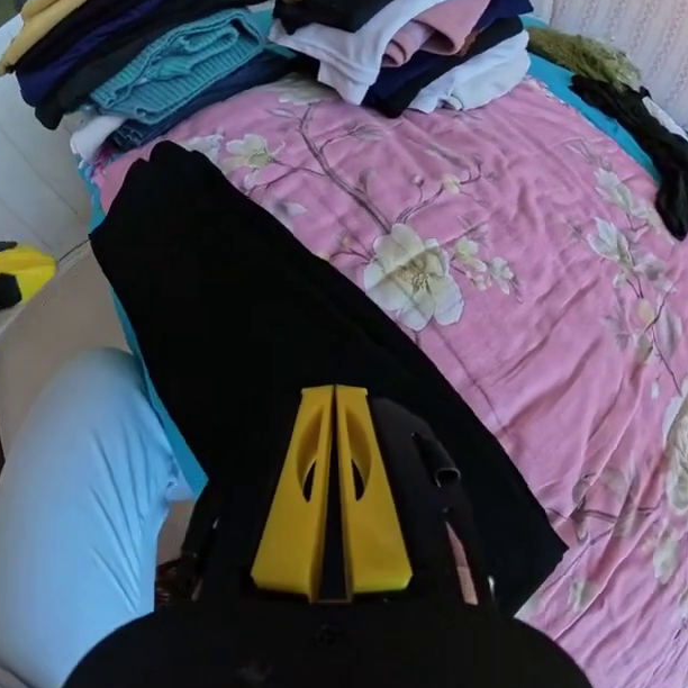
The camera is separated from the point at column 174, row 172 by 28cm.
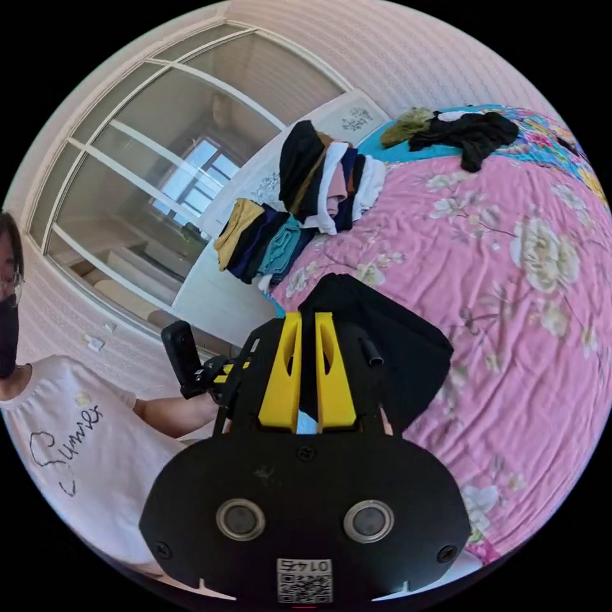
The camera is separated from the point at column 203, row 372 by 22cm.
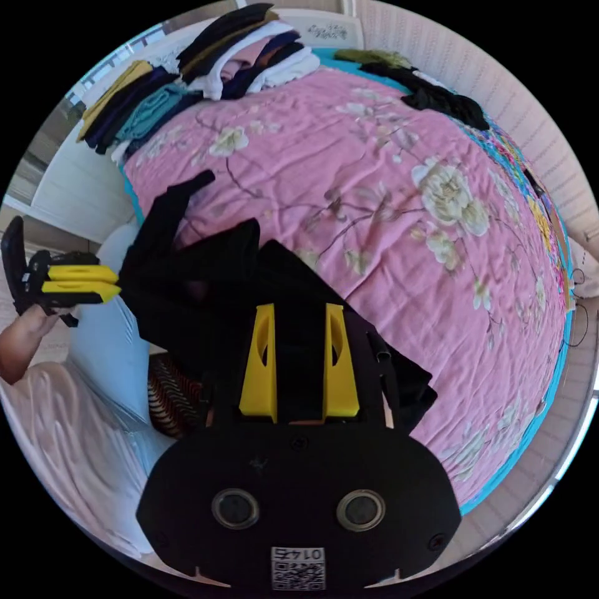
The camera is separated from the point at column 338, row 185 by 20cm.
